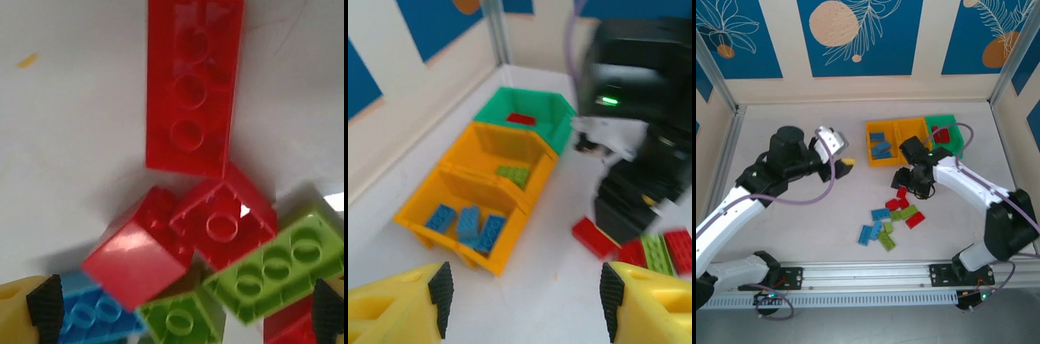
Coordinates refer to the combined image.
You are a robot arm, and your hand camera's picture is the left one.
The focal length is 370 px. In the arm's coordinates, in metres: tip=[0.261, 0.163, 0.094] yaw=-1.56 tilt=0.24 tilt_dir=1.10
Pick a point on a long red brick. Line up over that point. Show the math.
Long red brick: at (195, 83)
Going straight down, the gripper lands at: (218, 198)
Gap right in the image ≈ -0.010 m
Gap up in the image ≈ 0.045 m
Image right, in the arm's axes = (cos(yaw), sin(yaw)) = (cos(-1.56), sin(-1.56)) = (0.011, -1.000)
Image up, in the arm's axes = (-sin(yaw), cos(yaw)) = (1.000, 0.011)
Move = gap right × image right + gap up × image up = -0.010 × (0.011, -1.000) + 0.045 × (1.000, 0.011) = (0.045, 0.010) m
New position = tip + move = (0.261, 0.163) + (0.045, 0.010) = (0.306, 0.173) m
Length of the move = √(0.045² + 0.010²) = 0.046 m
Lined up before the move (within 0.02 m)? 0.046 ≥ 0.02, so no
